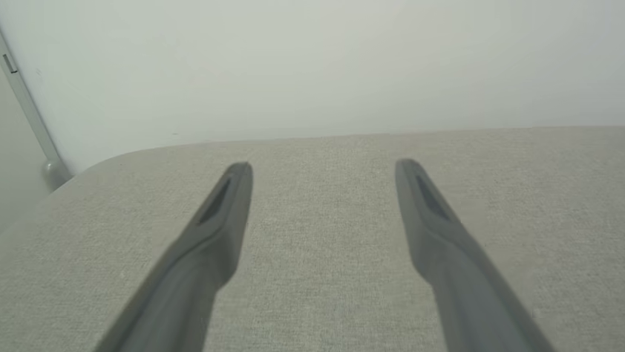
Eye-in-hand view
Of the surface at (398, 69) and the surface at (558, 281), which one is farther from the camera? the surface at (398, 69)
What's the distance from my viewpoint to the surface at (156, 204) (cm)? 39.9 centimeters
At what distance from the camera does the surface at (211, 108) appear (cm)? 71.5 centimeters
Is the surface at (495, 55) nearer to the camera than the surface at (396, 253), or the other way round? the surface at (396, 253)
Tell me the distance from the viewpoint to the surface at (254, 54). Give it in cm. 64.5 centimeters
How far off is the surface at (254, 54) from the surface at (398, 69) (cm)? 25.9 centimeters
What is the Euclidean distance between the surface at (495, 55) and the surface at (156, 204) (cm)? 56.7 centimeters
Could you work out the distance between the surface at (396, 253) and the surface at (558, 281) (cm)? 11.5 centimeters
